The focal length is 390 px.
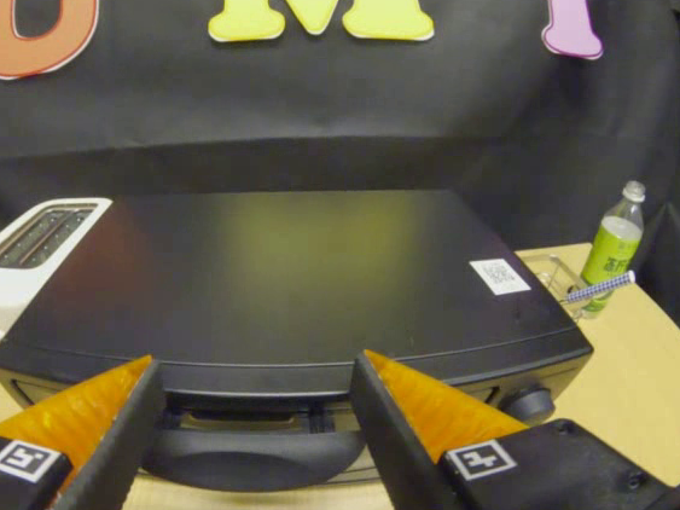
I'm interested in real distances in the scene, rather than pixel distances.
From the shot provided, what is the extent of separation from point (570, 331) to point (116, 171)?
1.941ft

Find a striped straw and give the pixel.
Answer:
(599, 289)

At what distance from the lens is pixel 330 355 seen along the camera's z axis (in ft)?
0.57

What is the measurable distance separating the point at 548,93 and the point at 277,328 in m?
0.69

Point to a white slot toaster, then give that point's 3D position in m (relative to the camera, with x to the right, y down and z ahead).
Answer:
[21,265], at (-0.257, 0.019, 0.240)

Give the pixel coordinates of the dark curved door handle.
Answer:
(250, 458)

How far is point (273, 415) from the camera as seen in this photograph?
157mm

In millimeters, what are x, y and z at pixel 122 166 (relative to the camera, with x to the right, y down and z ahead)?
(-320, -148, 498)

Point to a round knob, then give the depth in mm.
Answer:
(530,401), 178 mm

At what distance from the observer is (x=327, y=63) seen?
0.50 m

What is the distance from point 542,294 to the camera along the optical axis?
8.48 inches

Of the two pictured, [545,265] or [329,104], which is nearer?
[545,265]

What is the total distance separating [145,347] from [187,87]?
46.3 centimetres

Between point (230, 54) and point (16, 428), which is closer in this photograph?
point (16, 428)

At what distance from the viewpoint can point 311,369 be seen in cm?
16.6

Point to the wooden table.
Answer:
(661, 398)

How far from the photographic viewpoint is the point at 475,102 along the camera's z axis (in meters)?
0.57

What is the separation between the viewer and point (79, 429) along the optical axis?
8.1 cm

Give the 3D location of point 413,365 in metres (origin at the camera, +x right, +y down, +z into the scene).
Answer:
(0.036, 0.058, 0.171)

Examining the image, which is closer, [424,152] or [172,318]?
[172,318]

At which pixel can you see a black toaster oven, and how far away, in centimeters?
(273, 277), 22.8 centimeters

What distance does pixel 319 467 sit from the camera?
0.411ft

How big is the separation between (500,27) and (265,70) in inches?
16.62
